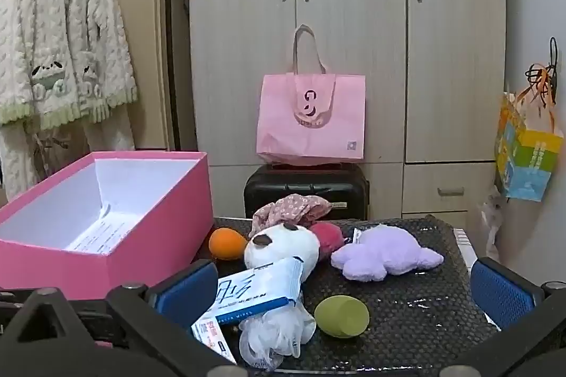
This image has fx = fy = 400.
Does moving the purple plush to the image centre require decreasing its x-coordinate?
Yes.
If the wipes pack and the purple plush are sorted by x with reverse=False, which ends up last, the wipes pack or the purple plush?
The purple plush.
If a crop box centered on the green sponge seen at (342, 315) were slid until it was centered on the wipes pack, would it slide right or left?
Left.
